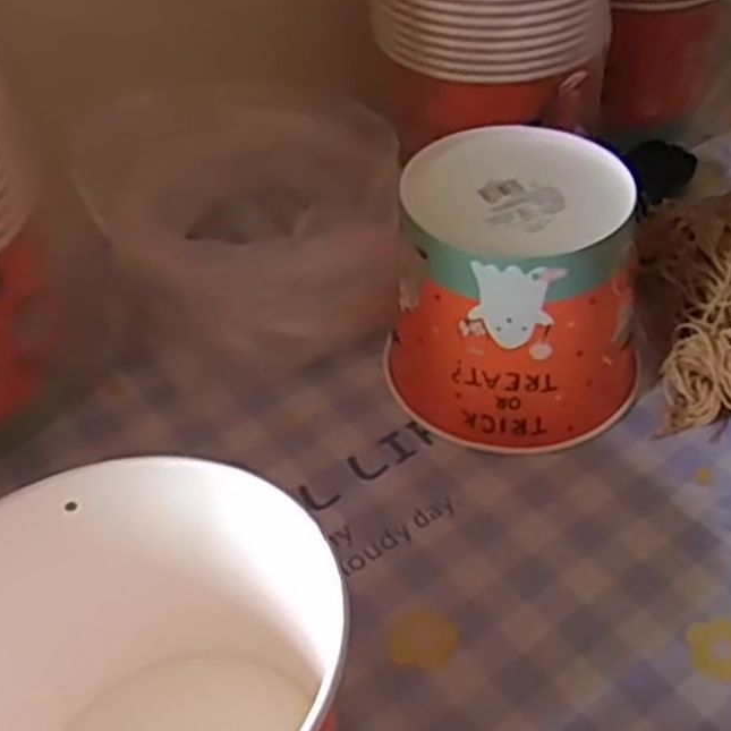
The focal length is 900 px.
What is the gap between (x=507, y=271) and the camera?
1.500 ft

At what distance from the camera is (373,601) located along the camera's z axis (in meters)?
0.465

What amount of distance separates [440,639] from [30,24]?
0.754 meters

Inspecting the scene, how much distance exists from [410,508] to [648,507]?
0.136 m

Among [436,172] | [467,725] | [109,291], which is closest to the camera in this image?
[467,725]

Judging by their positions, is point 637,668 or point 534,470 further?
point 534,470

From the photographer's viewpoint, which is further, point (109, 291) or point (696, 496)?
point (109, 291)

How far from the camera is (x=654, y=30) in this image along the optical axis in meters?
0.678

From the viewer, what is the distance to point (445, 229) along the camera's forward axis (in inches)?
19.21

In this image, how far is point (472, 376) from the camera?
510 mm

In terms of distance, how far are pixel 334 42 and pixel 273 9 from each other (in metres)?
0.065

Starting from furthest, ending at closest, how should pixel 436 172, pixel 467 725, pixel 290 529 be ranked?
1. pixel 436 172
2. pixel 467 725
3. pixel 290 529

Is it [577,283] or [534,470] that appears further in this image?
[534,470]

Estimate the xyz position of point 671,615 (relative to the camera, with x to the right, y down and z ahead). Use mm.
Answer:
(158, 130, 446)

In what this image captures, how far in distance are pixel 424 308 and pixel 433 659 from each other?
0.187 meters

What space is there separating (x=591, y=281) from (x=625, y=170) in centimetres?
7.2

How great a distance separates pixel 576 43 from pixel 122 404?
36.9 centimetres

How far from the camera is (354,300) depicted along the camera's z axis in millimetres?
592

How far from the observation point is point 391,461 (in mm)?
539

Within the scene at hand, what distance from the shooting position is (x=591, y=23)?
1.895ft

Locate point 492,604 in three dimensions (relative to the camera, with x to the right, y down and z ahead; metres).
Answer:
(0.066, 0.124, 0.461)

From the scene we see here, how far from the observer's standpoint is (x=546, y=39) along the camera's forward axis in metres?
0.574

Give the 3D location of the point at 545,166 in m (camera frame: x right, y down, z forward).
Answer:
(0.105, -0.116, 0.516)
